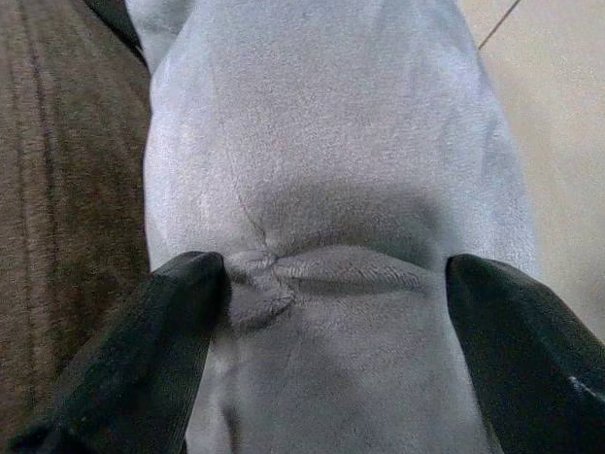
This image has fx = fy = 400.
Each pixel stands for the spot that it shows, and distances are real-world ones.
| the spot at pixel (436,229) distance from the spot at pixel (226,196) | 53 mm |
| the spot at pixel (227,153) distance from the spot at pixel (358,260) | 42 mm |
| the spot at pixel (257,42) distance from the spot at pixel (429,239) | 65 mm |
| the spot at pixel (429,239) distance from viewpoint | 99 mm |
| range to the spot at pixel (257,42) | 100 mm |
| camera-to-spot at pixel (436,229) distance | 99 mm |
| lens-to-spot at pixel (227,153) distance | 100 mm |
